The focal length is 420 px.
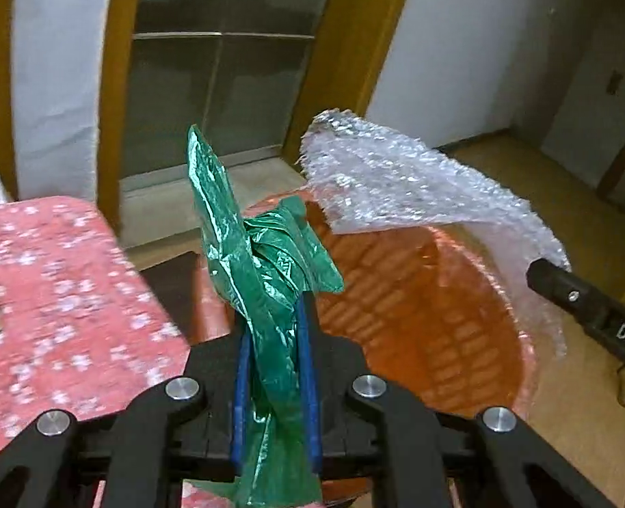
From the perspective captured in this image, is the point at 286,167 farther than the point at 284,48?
Yes

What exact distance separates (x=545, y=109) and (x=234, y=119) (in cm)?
371.9

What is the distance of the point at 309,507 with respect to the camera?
200 millimetres

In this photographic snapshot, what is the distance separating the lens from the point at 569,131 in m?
3.869

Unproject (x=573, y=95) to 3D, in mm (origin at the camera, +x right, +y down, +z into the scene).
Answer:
(2995, -1659, 3855)

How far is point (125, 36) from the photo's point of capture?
2.316 ft

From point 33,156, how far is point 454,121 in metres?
2.243

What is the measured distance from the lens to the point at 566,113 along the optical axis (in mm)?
3880

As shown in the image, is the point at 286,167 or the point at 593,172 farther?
the point at 593,172

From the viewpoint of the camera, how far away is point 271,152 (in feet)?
5.930

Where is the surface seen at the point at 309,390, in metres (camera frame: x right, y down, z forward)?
(0.000, 0.027, 0.081)

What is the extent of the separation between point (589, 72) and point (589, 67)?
0.066 meters

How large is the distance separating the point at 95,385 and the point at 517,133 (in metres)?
4.144

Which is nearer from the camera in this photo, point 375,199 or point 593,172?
point 375,199

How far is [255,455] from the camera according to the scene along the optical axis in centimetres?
9.9

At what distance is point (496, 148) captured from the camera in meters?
3.137

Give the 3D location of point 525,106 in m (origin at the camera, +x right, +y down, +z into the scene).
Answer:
(2.016, -1.299, 3.401)

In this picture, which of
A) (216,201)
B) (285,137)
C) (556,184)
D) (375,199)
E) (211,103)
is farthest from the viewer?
(556,184)

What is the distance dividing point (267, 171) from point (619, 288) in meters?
2.191

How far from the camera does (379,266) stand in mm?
452

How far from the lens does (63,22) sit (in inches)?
23.58

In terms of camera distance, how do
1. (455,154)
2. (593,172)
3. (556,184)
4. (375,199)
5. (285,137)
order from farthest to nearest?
(593,172)
(556,184)
(455,154)
(285,137)
(375,199)
